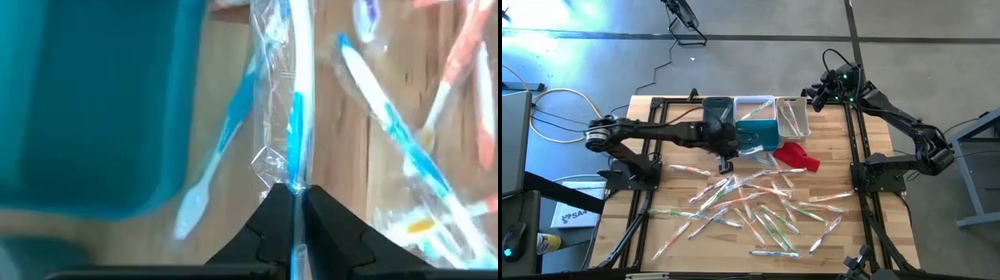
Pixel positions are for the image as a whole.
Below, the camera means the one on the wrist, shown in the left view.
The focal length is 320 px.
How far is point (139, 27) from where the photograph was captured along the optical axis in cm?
22.7

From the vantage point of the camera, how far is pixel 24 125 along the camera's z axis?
0.217 meters

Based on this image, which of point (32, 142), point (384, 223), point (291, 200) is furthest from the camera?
point (32, 142)

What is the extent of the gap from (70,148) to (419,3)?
255 mm

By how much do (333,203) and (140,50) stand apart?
184mm

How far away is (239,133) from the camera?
209 millimetres

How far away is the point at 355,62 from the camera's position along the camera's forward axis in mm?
210

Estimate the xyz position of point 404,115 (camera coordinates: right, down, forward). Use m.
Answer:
(0.102, -0.016, 0.204)

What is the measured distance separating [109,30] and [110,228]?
0.133 m

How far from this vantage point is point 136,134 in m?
0.213

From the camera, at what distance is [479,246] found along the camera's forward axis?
0.180 m

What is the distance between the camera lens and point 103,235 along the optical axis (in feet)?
0.656

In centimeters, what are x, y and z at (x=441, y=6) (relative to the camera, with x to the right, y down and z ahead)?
(13.3, -9.2, 21.4)

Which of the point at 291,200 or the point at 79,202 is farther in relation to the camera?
the point at 79,202

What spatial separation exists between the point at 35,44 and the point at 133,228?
0.466 ft

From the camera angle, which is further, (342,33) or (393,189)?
(342,33)

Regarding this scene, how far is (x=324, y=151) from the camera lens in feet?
0.665

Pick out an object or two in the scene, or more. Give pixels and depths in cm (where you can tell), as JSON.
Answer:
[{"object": "handle", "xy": [295, 189], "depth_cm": 10.0}, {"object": "blue-and-white toothbrush", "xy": [295, 99]}]
